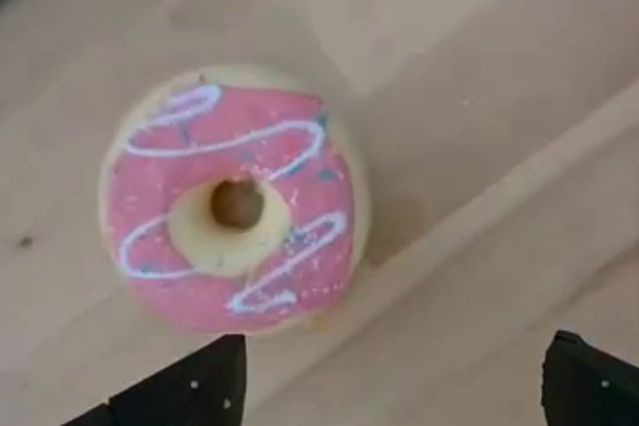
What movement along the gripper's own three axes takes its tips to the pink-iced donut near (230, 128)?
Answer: 4.1 centimeters left, 3.7 centimeters up and 6.1 centimeters forward
